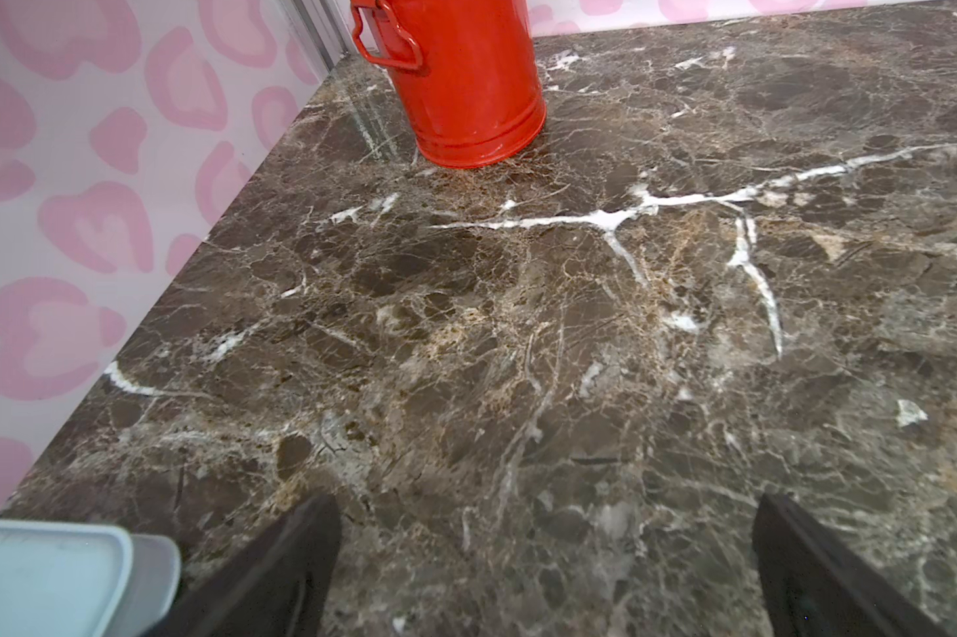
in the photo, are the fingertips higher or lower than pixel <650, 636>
In the photo, the fingertips appear higher than pixel <650, 636>.
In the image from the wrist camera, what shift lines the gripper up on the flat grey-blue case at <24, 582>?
It needs 16.9 centimeters left and 6.2 centimeters down.
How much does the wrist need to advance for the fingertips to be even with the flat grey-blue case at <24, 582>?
About 2.1 centimeters along the axis.
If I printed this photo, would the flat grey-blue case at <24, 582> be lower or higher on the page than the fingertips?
In the photo, the flat grey-blue case at <24, 582> appears lower than the fingertips.
